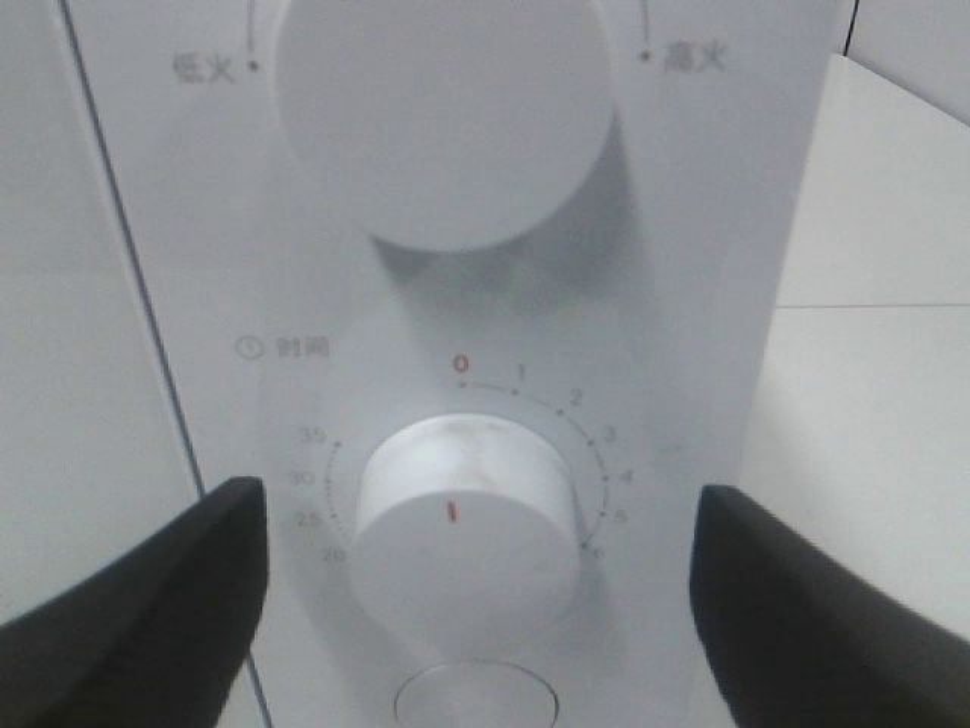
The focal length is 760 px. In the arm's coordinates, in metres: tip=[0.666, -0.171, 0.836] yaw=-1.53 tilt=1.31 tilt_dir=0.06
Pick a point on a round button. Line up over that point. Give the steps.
Round button: at (475, 699)
Going straight down, the gripper lands at: (487, 534)
Error right in the image ~ -0.006 m
Error up in the image ~ 0.007 m (measured in the arm's xy plane; from this camera angle, the point appears below the landing spot)
Image right, in the arm's axes = (cos(yaw), sin(yaw)) = (cos(-1.53), sin(-1.53)) = (0.041, -0.999)
Image up, in the arm's axes = (-sin(yaw), cos(yaw)) = (0.999, 0.041)
Move = error right * image right + error up * image up = -0.006 * (0.041, -0.999) + 0.007 * (0.999, 0.041) = (0.007, 0.006) m
Target = tip + move = (0.666, -0.171) + (0.007, 0.006) = (0.673, -0.165) m
Distance to move = sqrt(0.007**2 + 0.006**2) = 0.009 m
Already lined up (within 0.02 m)? 0.009 < 0.02, so yes
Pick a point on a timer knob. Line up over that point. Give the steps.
Timer knob: at (472, 539)
Going straight down, the gripper lands at: (487, 534)
Error right in the image ~ -0.002 m
Error up in the image ~ -0.004 m
Image right, in the arm's axes = (cos(yaw), sin(yaw)) = (cos(-1.53), sin(-1.53)) = (0.041, -0.999)
Image up, in the arm's axes = (-sin(yaw), cos(yaw)) = (0.999, 0.041)
Move = error right * image right + error up * image up = -0.002 * (0.041, -0.999) + (-0.004) * (0.999, 0.041) = (-0.004, 0.002) m
Target = tip + move = (0.666, -0.171) + (-0.004, 0.002) = (0.662, -0.169) m
Distance to move = sqrt((-0.004)**2 + 0.002**2) = 0.004 m
Already lined up (within 0.02 m)? 0.004 < 0.02, so yes
